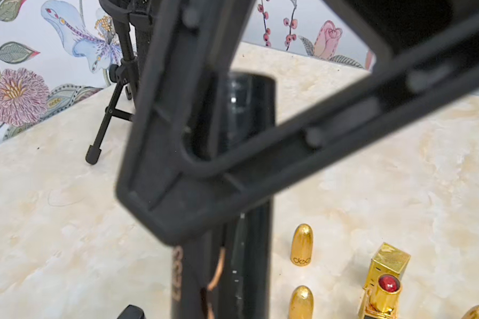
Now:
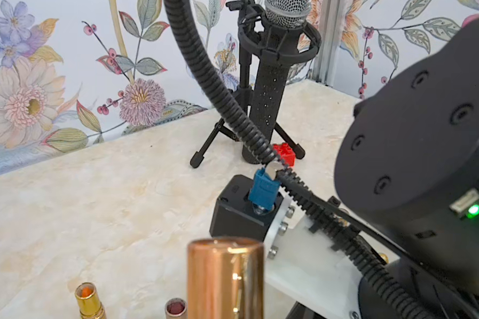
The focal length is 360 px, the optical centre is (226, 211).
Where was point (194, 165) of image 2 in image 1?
[92, 161]
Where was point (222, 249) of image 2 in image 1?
moved
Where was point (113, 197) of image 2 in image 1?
out of view
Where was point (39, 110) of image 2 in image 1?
out of view
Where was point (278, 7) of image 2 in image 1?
out of view
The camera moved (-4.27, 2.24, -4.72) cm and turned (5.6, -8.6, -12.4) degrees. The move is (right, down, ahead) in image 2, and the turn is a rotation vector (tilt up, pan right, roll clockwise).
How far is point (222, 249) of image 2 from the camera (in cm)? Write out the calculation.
Match in image 1: it moved, so can't triangulate
Depth ≈ 6.7 cm
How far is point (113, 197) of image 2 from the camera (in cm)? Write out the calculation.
Match in image 1: out of view, so can't triangulate
Depth ≈ 47.7 cm
